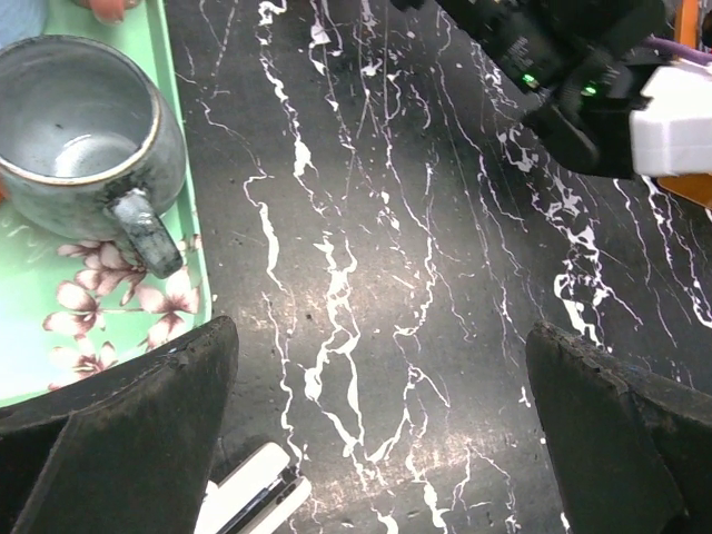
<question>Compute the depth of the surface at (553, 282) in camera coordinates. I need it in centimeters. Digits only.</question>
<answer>38.4</answer>
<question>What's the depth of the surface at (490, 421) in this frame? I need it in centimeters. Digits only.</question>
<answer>34.3</answer>
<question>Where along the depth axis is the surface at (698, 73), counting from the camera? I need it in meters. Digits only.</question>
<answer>0.281</answer>
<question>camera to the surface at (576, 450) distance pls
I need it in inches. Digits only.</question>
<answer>4.2</answer>
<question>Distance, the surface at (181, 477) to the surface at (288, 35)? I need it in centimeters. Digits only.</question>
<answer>35.5</answer>
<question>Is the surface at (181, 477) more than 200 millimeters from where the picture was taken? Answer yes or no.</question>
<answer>No</answer>
